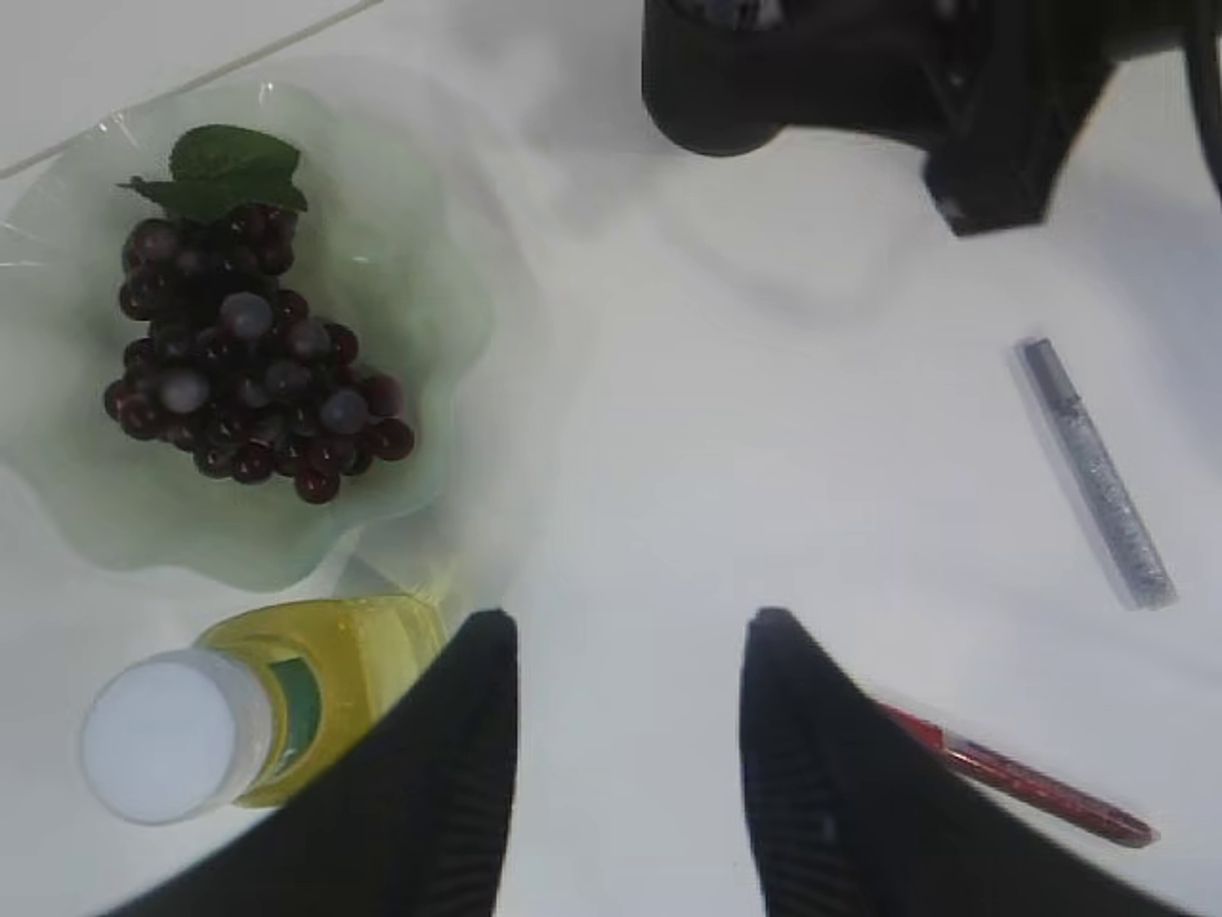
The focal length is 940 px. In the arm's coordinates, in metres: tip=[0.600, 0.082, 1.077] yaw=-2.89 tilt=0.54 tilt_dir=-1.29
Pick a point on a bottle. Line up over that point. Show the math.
Bottle: pixel (239, 717)
Going straight down, the gripper lands at: (630, 616)
Error right in the picture ≈ -0.094 m
Error up in the picture ≈ -0.020 m
Picture right, in the arm's axes = (cos(yaw), sin(yaw)) = (cos(-2.89), sin(-2.89)) = (-0.969, -0.249)
Picture up, in the arm's axes = (-sin(yaw), cos(yaw)) = (0.249, -0.969)
Move = error right × picture right + error up × picture up = -0.094 × (-0.969, -0.249) + (-0.020) × (0.249, -0.969) = (0.086, 0.043) m
Goal = tip + move = (0.600, 0.082) + (0.086, 0.043) = (0.686, 0.125) m
Distance to move = √(0.086² + 0.043²) = 0.096 m
Lined up before moving (within 0.02 m)? 0.096 ≥ 0.02, so no
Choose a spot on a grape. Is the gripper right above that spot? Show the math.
Grape: pixel (184, 386)
Going straight down, the gripper lands at: (630, 616)
Error right in the picture ≈ -0.175 m
Error up in the picture ≈ 0.088 m
Picture right, in the arm's axes = (cos(yaw), sin(yaw)) = (cos(-2.89), sin(-2.89)) = (-0.969, -0.249)
Picture up, in the arm's axes = (-sin(yaw), cos(yaw)) = (0.249, -0.969)
Move = error right × picture right + error up × picture up = -0.175 × (-0.969, -0.249) + 0.088 × (0.249, -0.969) = (0.191, -0.042) m
Goal = tip + move = (0.600, 0.082) + (0.191, -0.042) = (0.791, 0.040) m
Distance to move = √(0.191² + (-0.042)²) = 0.196 m
Lined up (within 0.02 m)? 0.196 ≥ 0.02, so no
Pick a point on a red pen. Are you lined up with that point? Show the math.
Red pen: pixel (969, 759)
Going straight down, the gripper lands at: (630, 616)
Error right in the picture ≈ 0.146 m
Error up in the picture ≈ -0.058 m
Picture right, in the arm's axes = (cos(yaw), sin(yaw)) = (cos(-2.89), sin(-2.89)) = (-0.969, -0.249)
Picture up, in the arm's axes = (-sin(yaw), cos(yaw)) = (0.249, -0.969)
Move = error right × picture right + error up × picture up = 0.146 × (-0.969, -0.249) + (-0.058) × (0.249, -0.969) = (-0.156, 0.020) m
Goal = tip + move = (0.600, 0.082) + (-0.156, 0.020) = (0.444, 0.102) m
Distance to move = √((-0.156)² + 0.020²) = 0.157 m
Lined up (within 0.02 m)? 0.157 ≥ 0.02, so no
